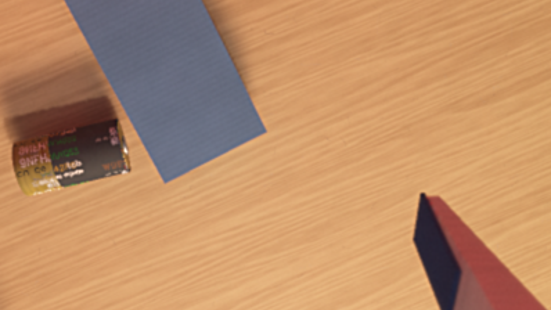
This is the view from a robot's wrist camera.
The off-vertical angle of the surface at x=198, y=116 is 78 degrees.
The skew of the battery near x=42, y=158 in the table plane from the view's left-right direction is 9 degrees.
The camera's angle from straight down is 26 degrees.
